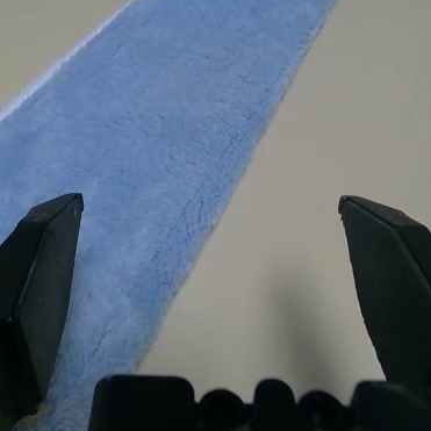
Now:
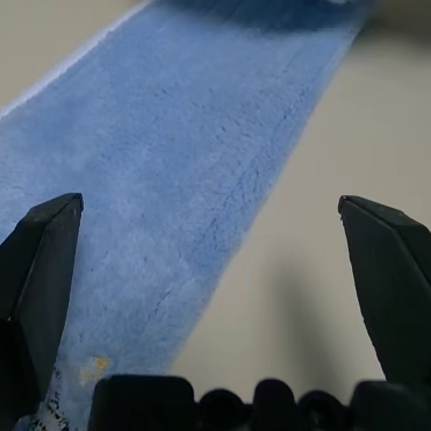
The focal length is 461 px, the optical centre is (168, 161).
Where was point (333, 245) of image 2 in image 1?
[280, 270]
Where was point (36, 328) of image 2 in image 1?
on the gripper
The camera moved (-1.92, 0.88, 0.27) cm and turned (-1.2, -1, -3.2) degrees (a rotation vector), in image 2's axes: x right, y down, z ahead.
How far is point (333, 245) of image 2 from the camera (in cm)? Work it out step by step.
Match in image 1: (280, 270)
Lens distortion: small
With the camera's turn undone = (280, 270) rotated by (1.2, 1, 3.2) degrees = (282, 267)
Parallax in x = 282 − 333 = -51 px
Pixels from centre = 282 − 168 = 114 px
Depth = (focal length × move right − pixels from centre × move ahead) / parallax = (461 × (-1.92) − 114 × 0.27) / (-51) = (-885.12 − 30.78) / (-51) = -915.9 / (-51) = 18.0 cm
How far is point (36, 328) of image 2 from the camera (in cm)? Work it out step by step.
Match in image 1: it moves with the camera, so can't triangulate
Estimated depth ≈ 7.9 cm
